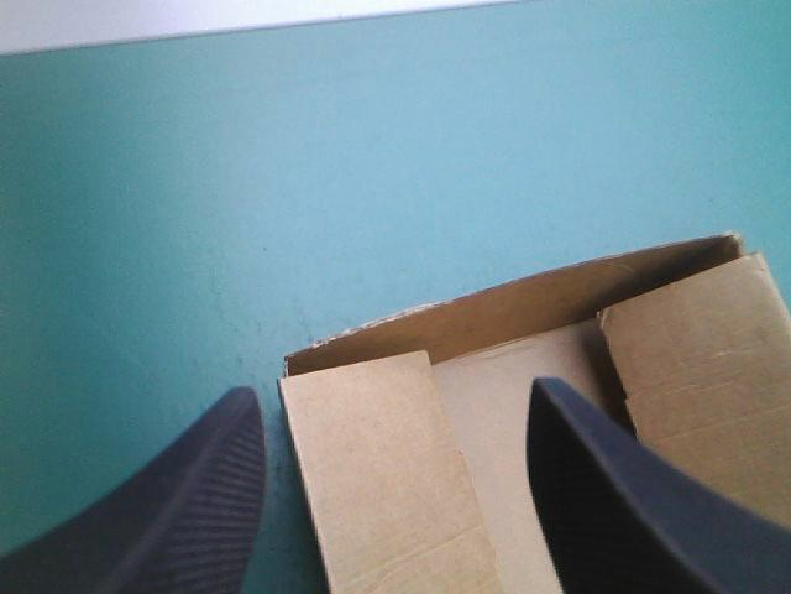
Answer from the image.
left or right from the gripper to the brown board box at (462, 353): Right
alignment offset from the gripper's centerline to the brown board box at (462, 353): Right 49 millimeters, then down 128 millimeters
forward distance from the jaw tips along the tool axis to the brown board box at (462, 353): 261 millimeters
